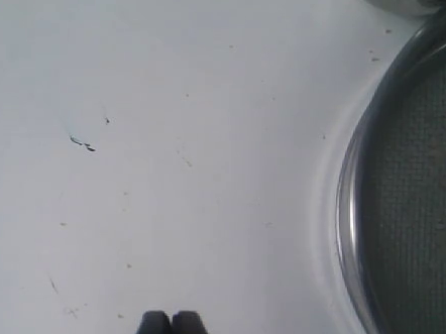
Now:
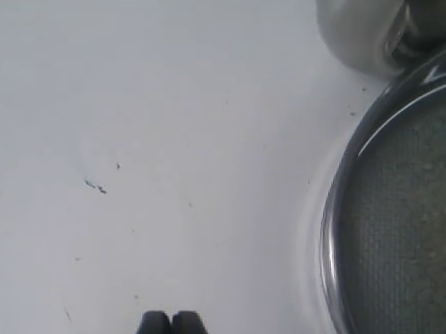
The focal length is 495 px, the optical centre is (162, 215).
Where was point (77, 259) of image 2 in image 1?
[63, 225]
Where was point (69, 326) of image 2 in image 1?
[55, 298]
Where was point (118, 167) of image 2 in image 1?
[107, 121]
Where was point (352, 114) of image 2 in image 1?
[375, 60]
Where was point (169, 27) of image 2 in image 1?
out of view
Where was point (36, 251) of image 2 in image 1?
[18, 216]
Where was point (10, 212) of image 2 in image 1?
out of view
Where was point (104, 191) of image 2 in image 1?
[92, 149]
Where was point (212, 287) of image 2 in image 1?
[214, 255]
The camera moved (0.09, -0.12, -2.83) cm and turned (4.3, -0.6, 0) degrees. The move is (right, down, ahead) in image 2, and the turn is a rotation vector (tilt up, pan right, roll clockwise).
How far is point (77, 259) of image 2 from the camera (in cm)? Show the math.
In image 1: (63, 225)
Lens distortion: small
With the camera's turn undone = (63, 225) rotated by (-4.3, 0.6, 0) degrees = (68, 262)
Shift in x = 68 − 77 = -9 px, too small to triangulate
Estimated depth ≈ 26.6 cm
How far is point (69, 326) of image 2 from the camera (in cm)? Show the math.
In image 1: (55, 298)
Lens distortion: small
With the camera's turn undone = (55, 298) rotated by (-4.3, 0.6, 0) degrees = (59, 337)
Shift in y = 337 − 326 = 11 px
Pixels from centre = 337 − 215 = 122 px
Depth = (focal length × move down − pixels from centre × move ahead) ÷ shift = (495 × (-0.12) − 122 × (-2.83)) ÷ 11 = (-59.4 − (-345.26)) ÷ 11 = 285.86 ÷ 11 = 26.0 cm
